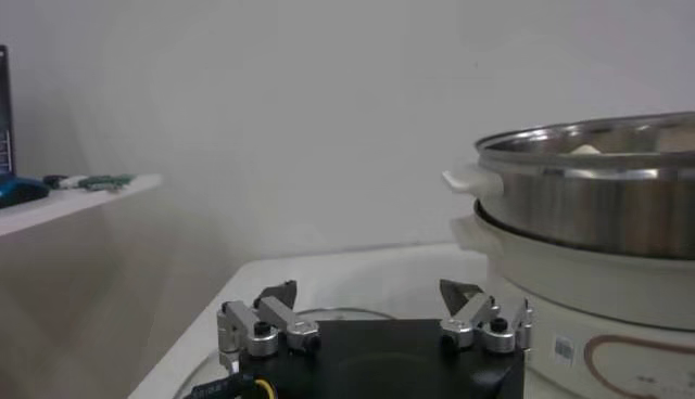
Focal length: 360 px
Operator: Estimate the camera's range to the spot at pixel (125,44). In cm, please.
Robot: 65.9 centimetres
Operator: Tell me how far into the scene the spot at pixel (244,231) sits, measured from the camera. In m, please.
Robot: 0.738 metres
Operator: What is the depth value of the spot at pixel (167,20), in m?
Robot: 0.642 metres
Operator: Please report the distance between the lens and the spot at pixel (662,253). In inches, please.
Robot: 9.3 inches
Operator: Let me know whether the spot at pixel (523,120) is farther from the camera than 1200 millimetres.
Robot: no
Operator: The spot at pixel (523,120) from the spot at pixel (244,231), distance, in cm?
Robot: 57.8 centimetres
